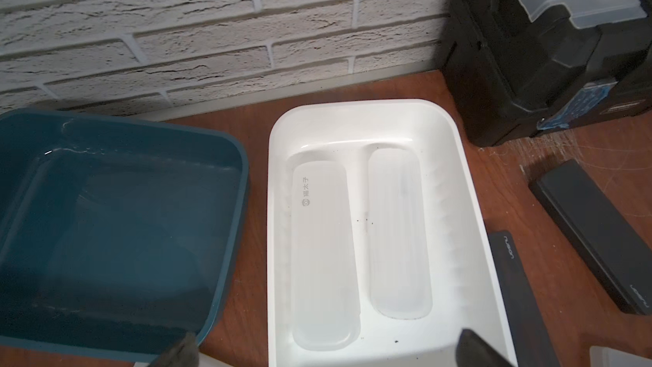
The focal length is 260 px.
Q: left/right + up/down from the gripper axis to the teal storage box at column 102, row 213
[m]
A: 0.329 m to the left and 0.111 m down.
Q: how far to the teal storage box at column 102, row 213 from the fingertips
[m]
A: About 0.435 m.
